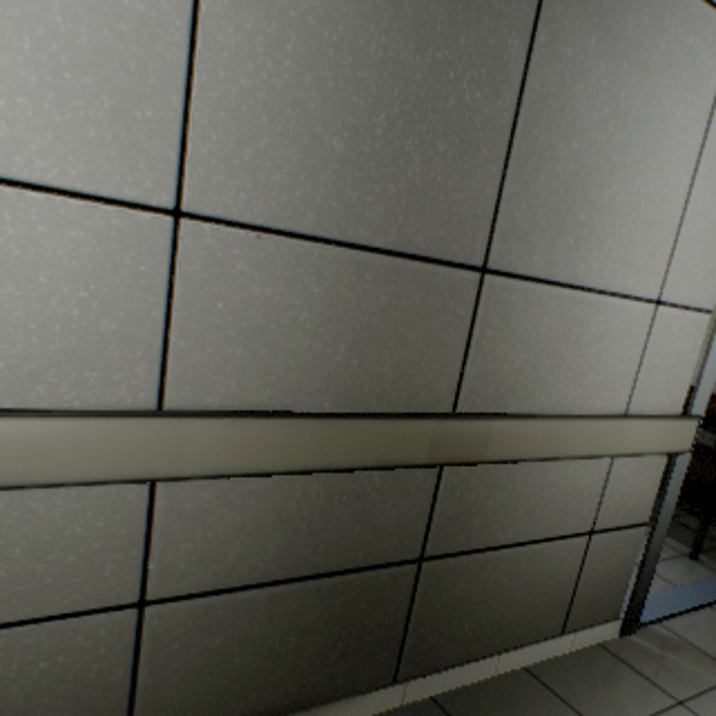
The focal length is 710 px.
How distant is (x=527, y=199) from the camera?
224 centimetres

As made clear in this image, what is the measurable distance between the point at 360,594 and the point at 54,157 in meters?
1.49

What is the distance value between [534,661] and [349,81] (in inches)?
92.7

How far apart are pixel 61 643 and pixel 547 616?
6.22 feet

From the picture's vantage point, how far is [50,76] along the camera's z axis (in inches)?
62.4

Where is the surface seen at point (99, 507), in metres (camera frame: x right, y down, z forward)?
(-0.61, 0.37, 1.83)

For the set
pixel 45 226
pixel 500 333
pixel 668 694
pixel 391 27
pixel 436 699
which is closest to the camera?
pixel 45 226

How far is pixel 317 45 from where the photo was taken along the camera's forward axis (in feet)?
5.97

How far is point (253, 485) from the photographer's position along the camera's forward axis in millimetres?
2017

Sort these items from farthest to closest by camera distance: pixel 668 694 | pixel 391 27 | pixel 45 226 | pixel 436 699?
pixel 668 694, pixel 436 699, pixel 391 27, pixel 45 226

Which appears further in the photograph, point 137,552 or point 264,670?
point 264,670

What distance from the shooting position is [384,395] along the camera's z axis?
2.16 metres

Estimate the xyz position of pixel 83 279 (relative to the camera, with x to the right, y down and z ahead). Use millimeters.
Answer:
(-569, -151, 1695)

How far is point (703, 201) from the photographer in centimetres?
268

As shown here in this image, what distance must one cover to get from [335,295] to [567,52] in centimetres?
102

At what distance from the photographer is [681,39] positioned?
2.40 metres

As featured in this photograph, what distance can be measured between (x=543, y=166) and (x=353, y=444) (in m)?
1.04

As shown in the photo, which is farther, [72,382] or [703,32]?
[703,32]

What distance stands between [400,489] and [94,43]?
1391mm

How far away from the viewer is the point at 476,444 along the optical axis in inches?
91.9

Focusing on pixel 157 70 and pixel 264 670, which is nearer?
pixel 157 70

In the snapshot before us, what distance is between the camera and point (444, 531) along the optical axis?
7.99ft

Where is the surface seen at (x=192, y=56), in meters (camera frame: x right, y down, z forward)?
(-0.33, -0.62, 1.70)
